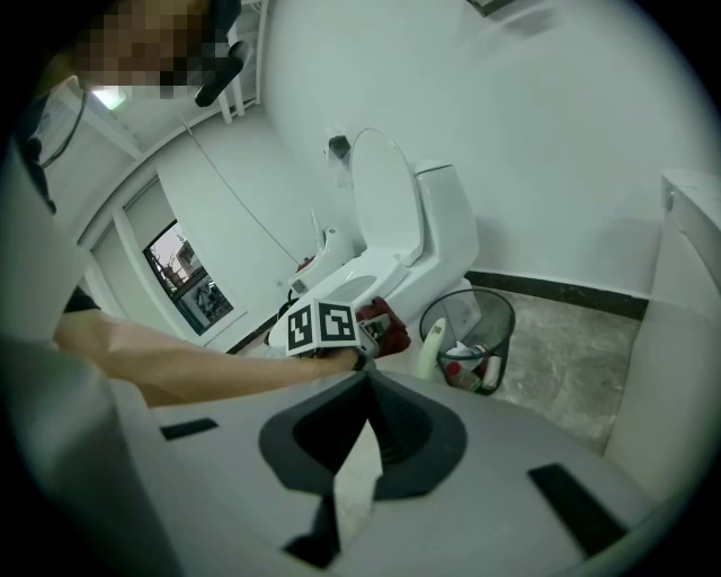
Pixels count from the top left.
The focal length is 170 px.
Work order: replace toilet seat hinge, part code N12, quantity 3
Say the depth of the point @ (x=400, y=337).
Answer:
Approx. 35.5 cm.
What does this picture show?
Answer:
It shows a bathroom with an open white toilet and a bin next to it, seen past a grey and black gripper and a person's outstretched arm.
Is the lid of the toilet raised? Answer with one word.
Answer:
Yes
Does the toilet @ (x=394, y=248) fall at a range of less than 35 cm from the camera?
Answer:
Nope.
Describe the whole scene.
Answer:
A wide, tilted view shows a bathroom with white walls and a white toilet with its lid up. Beside the toilet is a dark see-through bin with some items in it, and a window is on the left. A person's arm reaches in near a white block with black square markers, and a grey and black gripper fills the bottom of the view.
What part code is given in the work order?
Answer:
The part code is N12.
